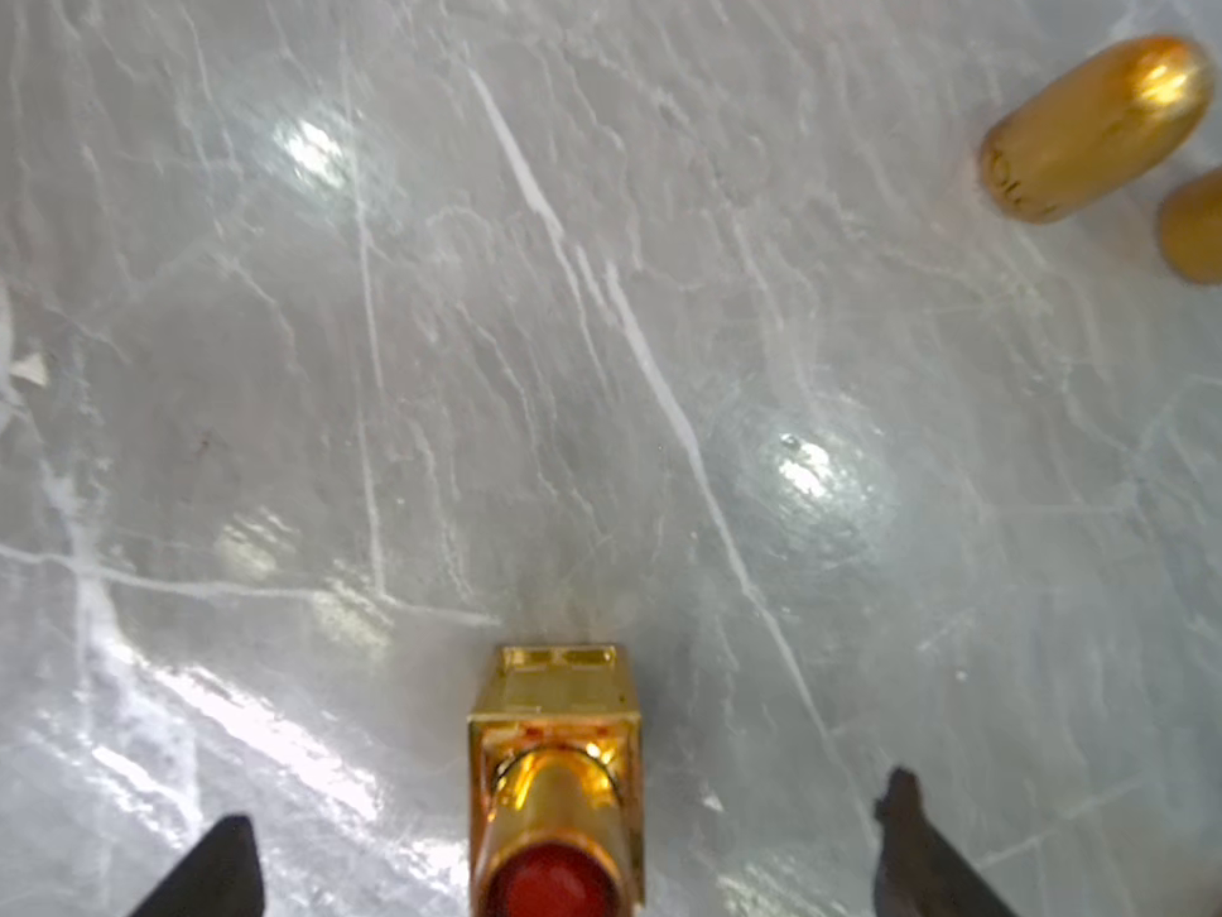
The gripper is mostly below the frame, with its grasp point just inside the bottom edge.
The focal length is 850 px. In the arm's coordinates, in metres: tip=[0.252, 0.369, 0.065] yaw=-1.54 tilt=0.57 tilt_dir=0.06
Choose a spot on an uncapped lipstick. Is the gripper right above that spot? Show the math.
Uncapped lipstick: at (552, 857)
Where the gripper would land: (576, 860)
Offset right in the image ~ -0.002 m
Offset up in the image ~ 0.003 m
Image right, in the arm's axes = (cos(yaw), sin(yaw)) = (cos(-1.54), sin(-1.54)) = (0.031, -1.000)
Image up, in the arm's axes = (-sin(yaw), cos(yaw)) = (1.000, 0.031)
Move = offset right * image right + offset up * image up = -0.002 * (0.031, -1.000) + 0.003 * (1.000, 0.031) = (0.003, 0.002) m
Target = tip + move = (0.252, 0.369) + (0.003, 0.002) = (0.255, 0.371) m
Length of the move = sqrt(0.003**2 + 0.002**2) = 0.004 m
Lined up (within 0.02 m)? 0.004 < 0.02, so yes
